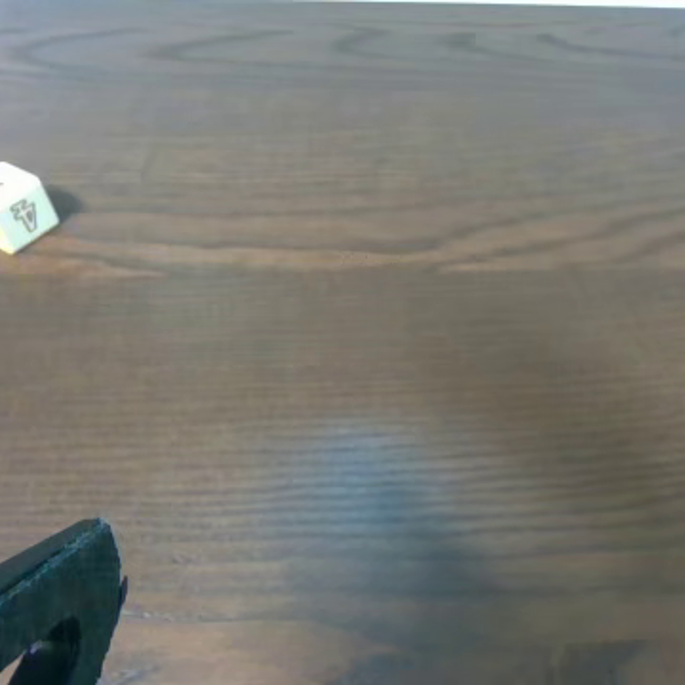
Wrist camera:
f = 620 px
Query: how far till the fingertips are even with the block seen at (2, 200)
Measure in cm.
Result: 22.4
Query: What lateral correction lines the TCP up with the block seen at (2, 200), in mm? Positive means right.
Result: -198
